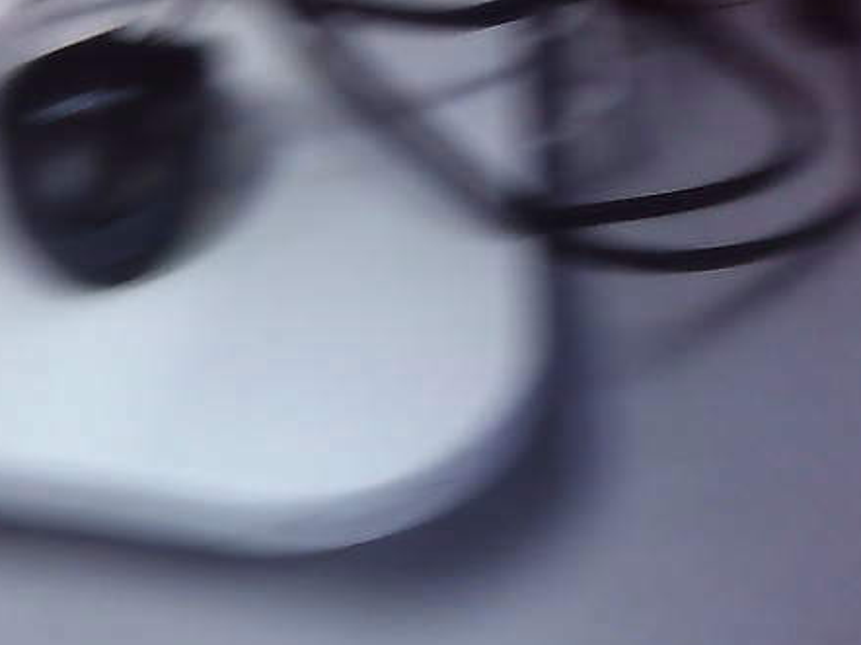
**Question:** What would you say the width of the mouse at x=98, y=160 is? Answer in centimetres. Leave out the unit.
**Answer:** 5.8

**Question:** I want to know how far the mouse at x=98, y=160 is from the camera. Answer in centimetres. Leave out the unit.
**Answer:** 21.5

